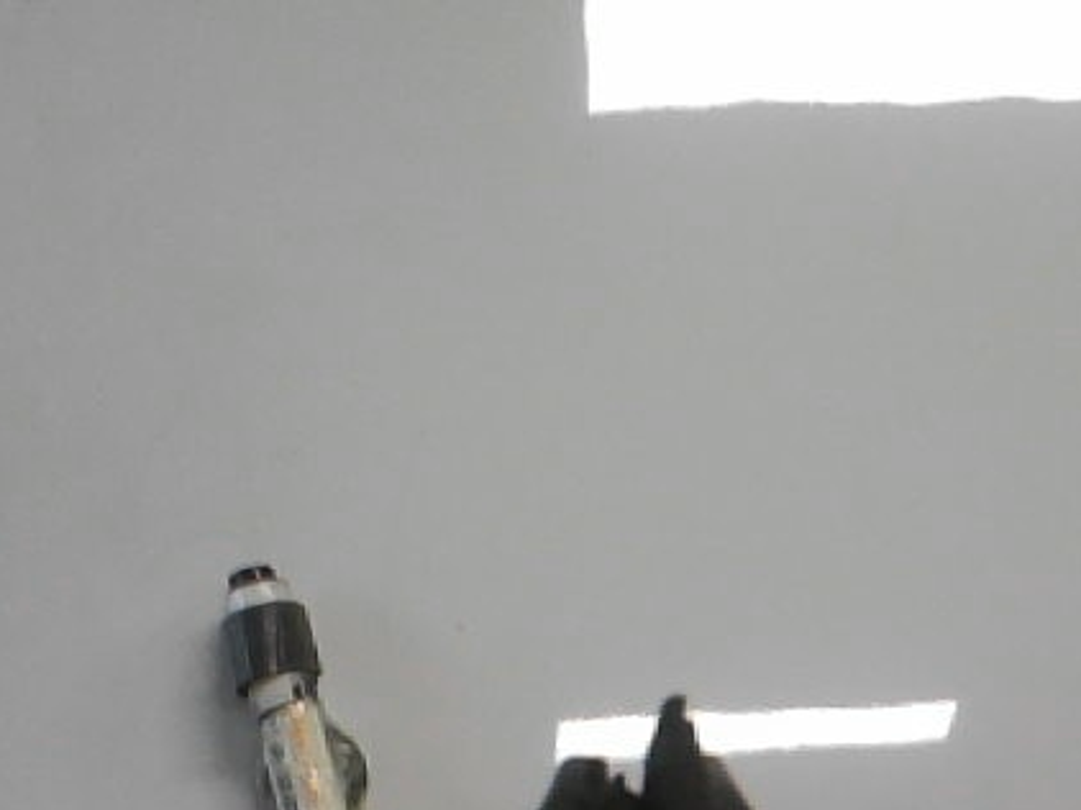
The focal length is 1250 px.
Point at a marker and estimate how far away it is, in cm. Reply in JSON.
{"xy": [303, 775], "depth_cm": 34.6}
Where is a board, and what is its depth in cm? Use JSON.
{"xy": [977, 383], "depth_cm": 42.0}
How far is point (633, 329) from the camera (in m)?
0.412
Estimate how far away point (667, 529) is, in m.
0.398
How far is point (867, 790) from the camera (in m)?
0.386
